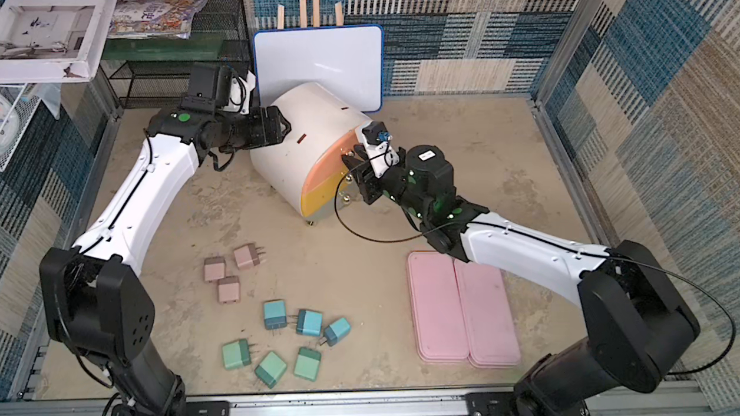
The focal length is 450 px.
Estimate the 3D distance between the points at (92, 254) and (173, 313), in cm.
47.7
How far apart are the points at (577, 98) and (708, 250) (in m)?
0.466
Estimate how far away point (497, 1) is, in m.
1.055
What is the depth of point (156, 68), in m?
1.173
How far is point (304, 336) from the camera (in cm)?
83.1
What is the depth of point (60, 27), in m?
0.766
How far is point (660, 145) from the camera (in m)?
0.851
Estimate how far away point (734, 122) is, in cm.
69.8
